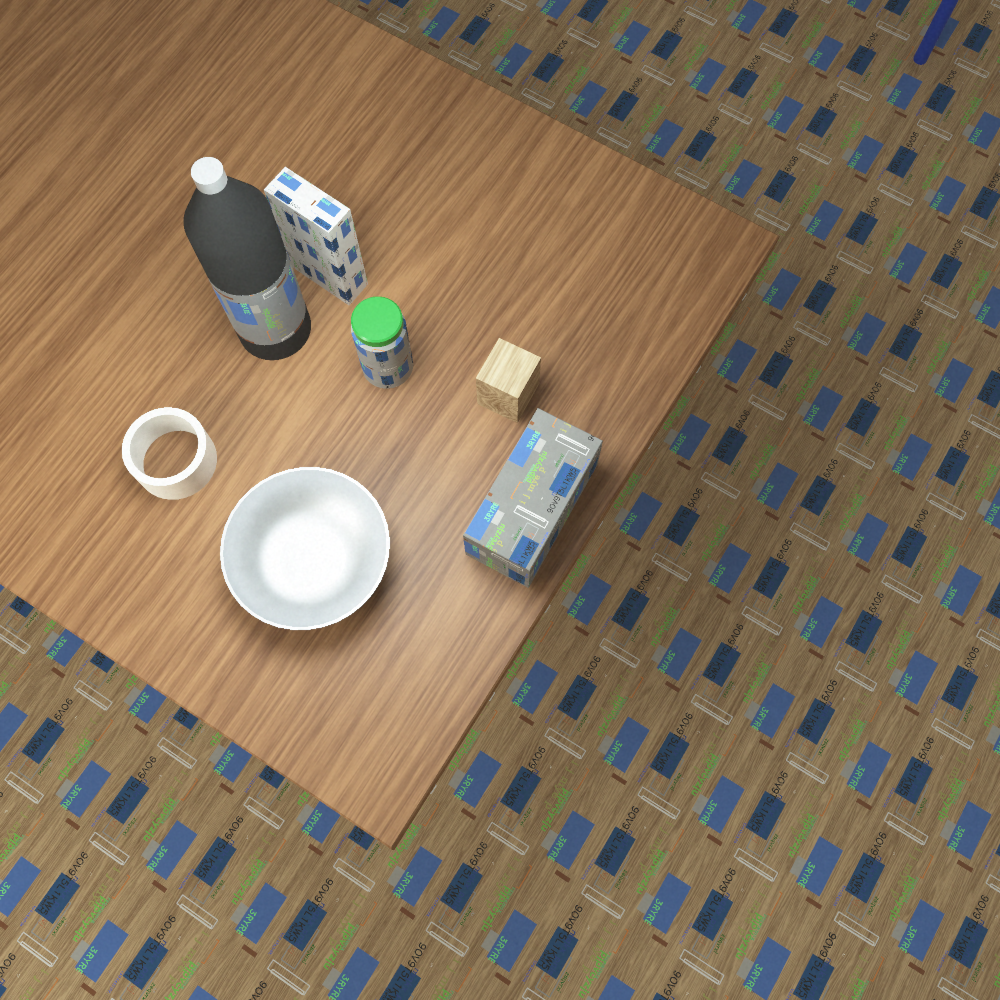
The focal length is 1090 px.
does the spot at pixel x=508, y=167 sit closer to the lens than the spot at pixel x=303, y=185 does
Reply YES or NO.

NO

How far is it from the block located at x=508, y=380 over to the bowl located at x=304, y=548 (m)? Reply in plain English.

They're about 0.29m apart.

What's the distance from my viewpoint to the jar located at x=382, y=342 (m)? Reply in plain English.

1.17m, roughly.

distance from camera to the bowl located at x=304, y=548 (m)? Reply in plain English.

It's roughly 1.21m from the lens.

Length of the straight line joining the jar located at x=382, y=342 and the spot at pixel x=140, y=482 (m)? Reply in plain English.

They're about 0.31m apart.

Estimate the distance from the camera to the block located at x=508, y=380. [m] Reply in plain English.

I'd estimate 1.21m.

